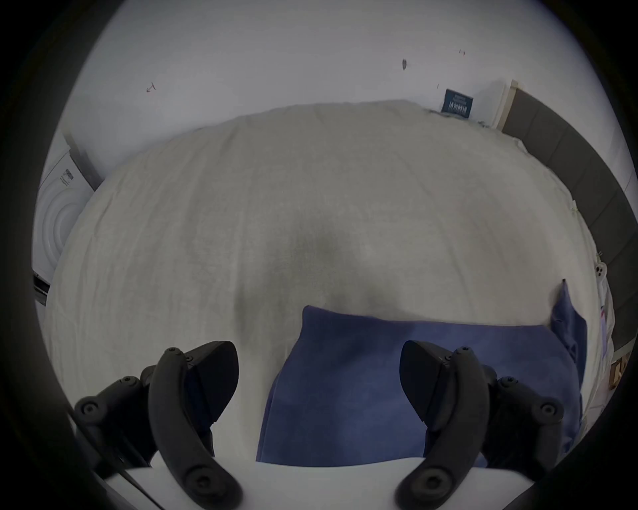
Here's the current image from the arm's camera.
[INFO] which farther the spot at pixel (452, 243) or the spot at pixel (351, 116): the spot at pixel (351, 116)
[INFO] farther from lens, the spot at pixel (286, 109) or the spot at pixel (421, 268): the spot at pixel (286, 109)
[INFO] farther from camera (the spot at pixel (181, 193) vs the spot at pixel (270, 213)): the spot at pixel (181, 193)
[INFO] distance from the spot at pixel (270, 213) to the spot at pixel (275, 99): 24.3in
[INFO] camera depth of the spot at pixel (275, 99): 20.7in
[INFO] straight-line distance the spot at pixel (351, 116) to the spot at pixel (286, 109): 8.9in
